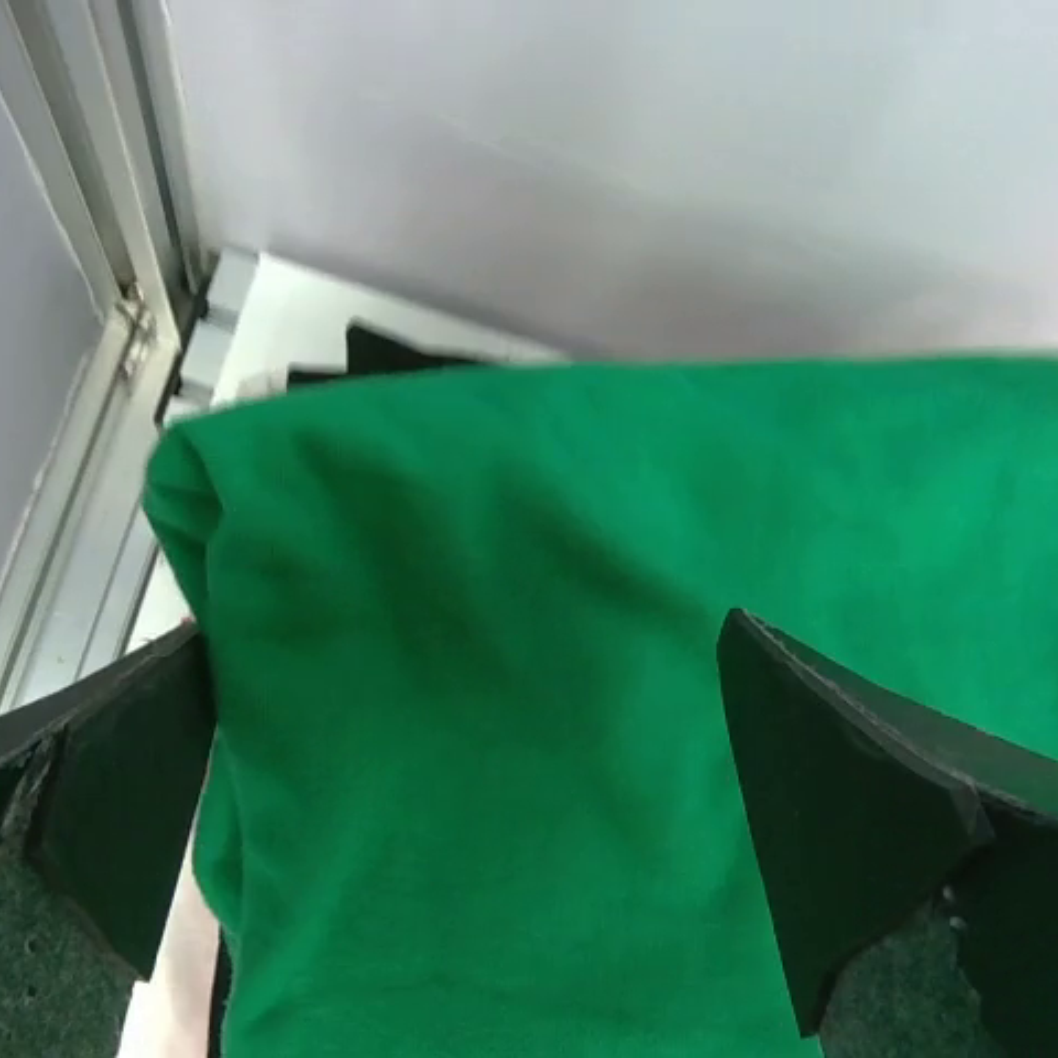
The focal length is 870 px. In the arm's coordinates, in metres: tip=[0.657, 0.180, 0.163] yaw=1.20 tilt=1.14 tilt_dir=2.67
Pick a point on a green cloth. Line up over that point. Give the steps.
Green cloth: pixel (461, 583)
Where the gripper would land: (451, 650)
Error right in the image ≈ 0.003 m
Error up in the image ≈ 0.013 m
Image right, in the arm's axes = (cos(yaw), sin(yaw)) = (cos(1.20), sin(1.20)) = (0.362, 0.932)
Image up, in the arm's axes = (-sin(yaw), cos(yaw)) = (-0.932, 0.362)
Move = error right * image right + error up * image up = 0.003 * (0.362, 0.932) + 0.013 * (-0.932, 0.362) = (-0.011, 0.008) m
New position = tip + move = (0.657, 0.180) + (-0.011, 0.008) = (0.646, 0.188) m
Length of the move = sqrt((-0.011)^2 + 0.008^2) = 0.014 m
Lined up before the move (within 0.02 m)? 0.014 < 0.02, so yes
